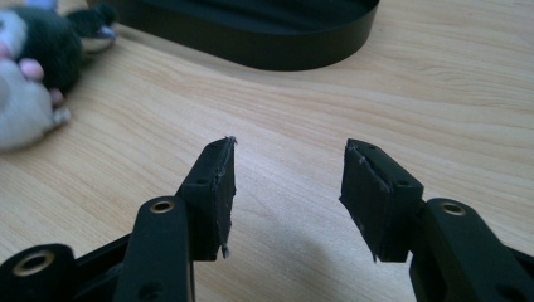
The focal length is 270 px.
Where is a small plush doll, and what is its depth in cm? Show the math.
Position in the image: (30, 116)
Edge pixels: (35, 61), (35, 141)
Span in the image = 141 - 61 = 80 px
Physical span: about 4.9 cm
Depth = focal length * physical span / span in the image = 270 * 4.9 / 80 = 16.5 cm
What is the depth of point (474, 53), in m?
0.210
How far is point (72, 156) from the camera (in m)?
0.158
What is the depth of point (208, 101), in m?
0.184
